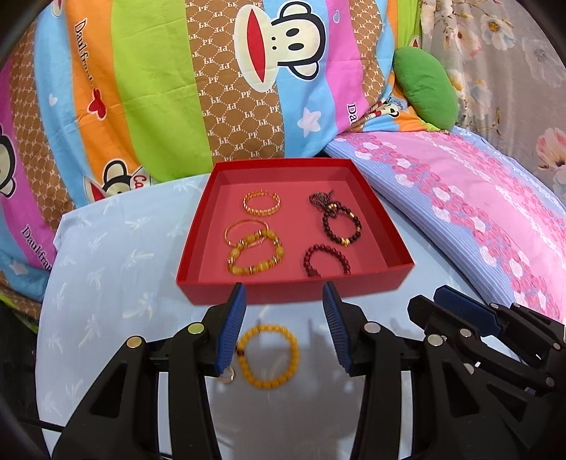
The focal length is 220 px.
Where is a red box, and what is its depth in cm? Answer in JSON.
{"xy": [294, 294], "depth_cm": 20.8}
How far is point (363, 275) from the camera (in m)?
0.195
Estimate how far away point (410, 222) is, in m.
0.318
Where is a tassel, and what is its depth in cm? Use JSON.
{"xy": [321, 200], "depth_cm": 33.9}
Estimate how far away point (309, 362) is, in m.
0.178
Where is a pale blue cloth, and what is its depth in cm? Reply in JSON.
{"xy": [106, 276], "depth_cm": 24.1}
